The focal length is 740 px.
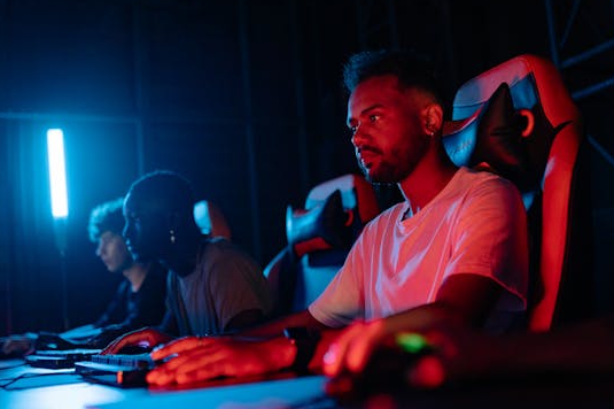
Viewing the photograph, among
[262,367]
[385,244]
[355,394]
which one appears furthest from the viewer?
[385,244]

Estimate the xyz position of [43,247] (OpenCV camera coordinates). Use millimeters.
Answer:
(-2070, 336, 5874)

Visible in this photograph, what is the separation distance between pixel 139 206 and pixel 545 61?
1543 millimetres

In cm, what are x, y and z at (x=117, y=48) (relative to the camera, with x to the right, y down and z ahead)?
(-165, -136, 645)

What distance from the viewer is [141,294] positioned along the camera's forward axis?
3.58m

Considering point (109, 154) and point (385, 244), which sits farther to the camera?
point (109, 154)

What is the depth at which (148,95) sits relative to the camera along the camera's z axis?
6.49 metres

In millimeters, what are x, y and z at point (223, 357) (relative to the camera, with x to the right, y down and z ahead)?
(-128, 234, 1142)

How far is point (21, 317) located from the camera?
18.8 feet

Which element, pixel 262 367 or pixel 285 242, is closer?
pixel 262 367

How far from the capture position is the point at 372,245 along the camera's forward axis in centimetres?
185

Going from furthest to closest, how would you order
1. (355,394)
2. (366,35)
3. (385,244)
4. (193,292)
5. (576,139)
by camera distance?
(366,35)
(193,292)
(385,244)
(576,139)
(355,394)

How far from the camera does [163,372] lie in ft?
3.64

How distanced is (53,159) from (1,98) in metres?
0.66

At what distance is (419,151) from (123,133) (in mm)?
4960

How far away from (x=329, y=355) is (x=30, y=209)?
557cm

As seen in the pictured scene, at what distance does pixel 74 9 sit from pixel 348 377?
247 inches

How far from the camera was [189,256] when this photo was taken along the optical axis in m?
2.62

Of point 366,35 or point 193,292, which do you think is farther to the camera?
point 366,35

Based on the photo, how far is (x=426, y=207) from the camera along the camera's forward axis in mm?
1700

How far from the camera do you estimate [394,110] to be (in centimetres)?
178

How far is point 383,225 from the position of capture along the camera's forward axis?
6.09 feet

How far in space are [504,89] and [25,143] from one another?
5145 mm
